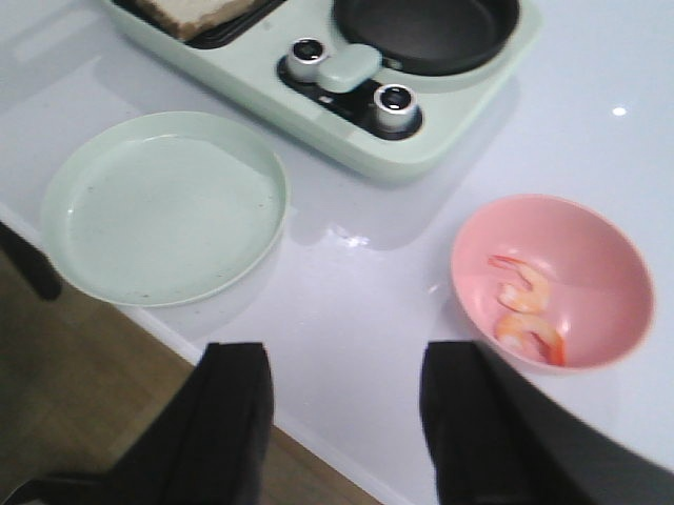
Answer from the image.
pink bowl position in the image:
column 551, row 280
the shrimp seen at column 527, row 310 distance from lens:
15.0 inches.
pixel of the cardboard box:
Not visible.
